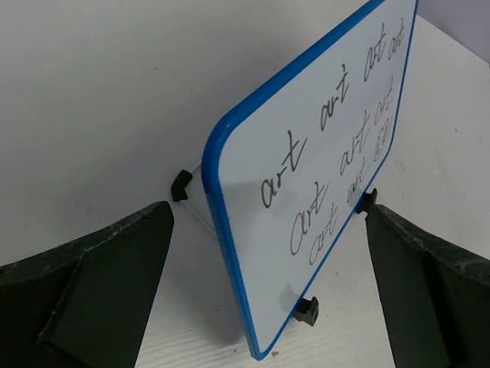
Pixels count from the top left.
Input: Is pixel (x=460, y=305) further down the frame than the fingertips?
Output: yes
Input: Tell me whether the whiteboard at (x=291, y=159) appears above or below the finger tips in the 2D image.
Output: above
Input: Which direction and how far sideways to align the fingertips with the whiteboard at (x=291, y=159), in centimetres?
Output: right: 1.2 cm
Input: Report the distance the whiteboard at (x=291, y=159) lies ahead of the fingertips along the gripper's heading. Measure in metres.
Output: about 0.050 m
